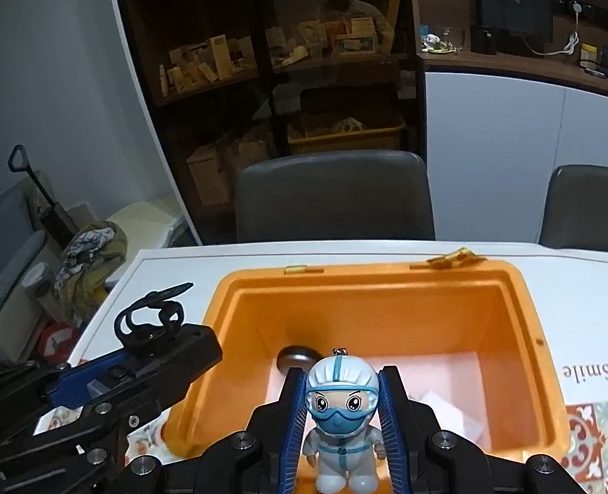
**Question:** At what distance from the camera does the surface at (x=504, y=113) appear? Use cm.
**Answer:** 70.2 centimeters

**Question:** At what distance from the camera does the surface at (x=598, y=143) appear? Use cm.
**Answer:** 65.1 centimeters

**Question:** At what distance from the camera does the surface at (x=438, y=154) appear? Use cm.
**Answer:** 81.9 centimeters

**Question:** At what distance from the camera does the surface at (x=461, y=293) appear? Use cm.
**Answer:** 28.8 centimeters

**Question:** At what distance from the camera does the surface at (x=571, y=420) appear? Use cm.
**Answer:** 24.8 centimeters

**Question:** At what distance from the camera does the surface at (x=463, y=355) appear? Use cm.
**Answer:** 34.2 centimeters

